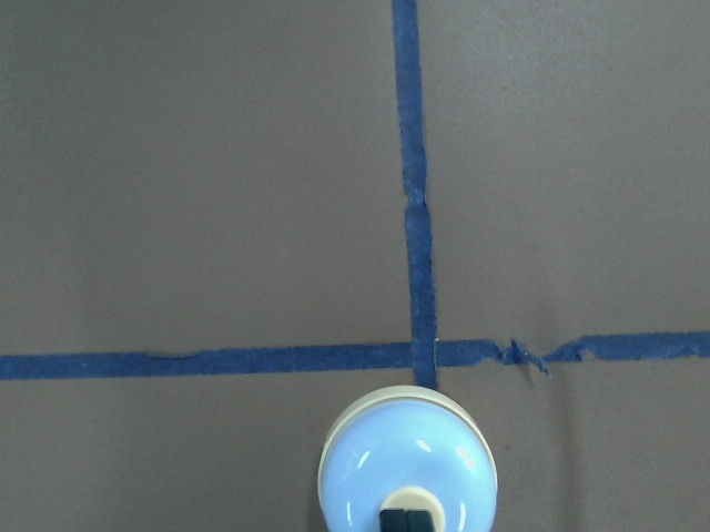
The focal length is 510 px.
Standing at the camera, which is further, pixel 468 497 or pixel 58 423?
pixel 58 423

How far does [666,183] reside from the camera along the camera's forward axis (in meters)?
0.196

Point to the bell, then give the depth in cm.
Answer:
[405, 471], 16.5 cm

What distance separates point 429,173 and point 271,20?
0.089 m

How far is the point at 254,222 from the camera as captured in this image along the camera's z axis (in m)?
0.203

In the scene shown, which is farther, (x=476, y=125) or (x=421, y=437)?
(x=476, y=125)

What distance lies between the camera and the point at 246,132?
0.205m

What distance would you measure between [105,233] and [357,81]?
0.118m

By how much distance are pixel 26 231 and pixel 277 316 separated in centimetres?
10.9

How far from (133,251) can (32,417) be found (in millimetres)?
78

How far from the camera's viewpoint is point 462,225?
0.199 metres

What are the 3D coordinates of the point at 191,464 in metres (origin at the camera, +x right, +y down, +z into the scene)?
(-0.064, 0.078, 0.200)

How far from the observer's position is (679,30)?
19.9cm

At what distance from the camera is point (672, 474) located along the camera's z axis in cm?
19.1

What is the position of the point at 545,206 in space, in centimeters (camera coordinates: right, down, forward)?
(7.3, -2.2, 19.8)

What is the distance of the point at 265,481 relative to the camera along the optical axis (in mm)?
199

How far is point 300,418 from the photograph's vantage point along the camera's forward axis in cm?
19.9
